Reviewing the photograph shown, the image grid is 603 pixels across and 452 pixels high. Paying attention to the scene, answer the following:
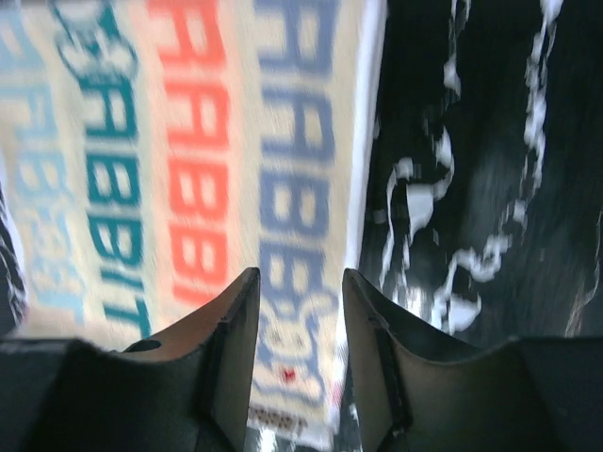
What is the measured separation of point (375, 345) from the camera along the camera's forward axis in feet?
0.28

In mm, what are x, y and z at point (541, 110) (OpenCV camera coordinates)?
(105, -53, 162)

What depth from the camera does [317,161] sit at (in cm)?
19.0

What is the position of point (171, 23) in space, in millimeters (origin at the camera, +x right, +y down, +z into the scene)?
(-71, -110, 193)

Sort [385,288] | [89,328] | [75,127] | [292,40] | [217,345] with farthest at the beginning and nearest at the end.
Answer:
[89,328]
[75,127]
[385,288]
[292,40]
[217,345]

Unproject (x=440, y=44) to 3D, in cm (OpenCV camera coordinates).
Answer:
(6.2, -8.5, 16.7)

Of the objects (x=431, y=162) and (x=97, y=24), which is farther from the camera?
(x=97, y=24)

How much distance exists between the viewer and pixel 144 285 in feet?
0.81

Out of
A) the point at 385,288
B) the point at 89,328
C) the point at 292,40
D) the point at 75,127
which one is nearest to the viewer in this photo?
the point at 292,40

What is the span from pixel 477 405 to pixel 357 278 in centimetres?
8.8

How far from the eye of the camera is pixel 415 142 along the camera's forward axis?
18.1 cm

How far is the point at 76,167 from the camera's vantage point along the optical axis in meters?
0.24

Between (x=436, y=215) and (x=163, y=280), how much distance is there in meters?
0.17

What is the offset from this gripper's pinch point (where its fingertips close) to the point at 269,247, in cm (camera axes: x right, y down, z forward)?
(-1.8, -1.0, 6.1)

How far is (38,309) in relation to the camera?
0.29 meters

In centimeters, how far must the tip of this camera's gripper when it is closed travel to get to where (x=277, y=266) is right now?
6.5

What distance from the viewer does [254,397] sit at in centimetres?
24.5

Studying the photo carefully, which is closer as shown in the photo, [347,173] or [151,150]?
[347,173]

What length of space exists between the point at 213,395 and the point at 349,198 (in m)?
0.13

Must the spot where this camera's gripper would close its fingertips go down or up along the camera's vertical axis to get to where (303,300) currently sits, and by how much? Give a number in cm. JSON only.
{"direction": "down", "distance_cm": 2.2}

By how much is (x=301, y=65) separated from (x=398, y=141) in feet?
0.20

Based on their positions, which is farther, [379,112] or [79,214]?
[79,214]

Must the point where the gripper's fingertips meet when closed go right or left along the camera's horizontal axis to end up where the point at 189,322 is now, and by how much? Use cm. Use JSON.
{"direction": "left", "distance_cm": 2.7}

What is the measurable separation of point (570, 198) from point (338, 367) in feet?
0.49

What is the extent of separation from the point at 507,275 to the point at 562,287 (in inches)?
0.99

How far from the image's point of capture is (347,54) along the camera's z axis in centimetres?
17.2

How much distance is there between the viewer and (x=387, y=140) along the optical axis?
0.18 meters
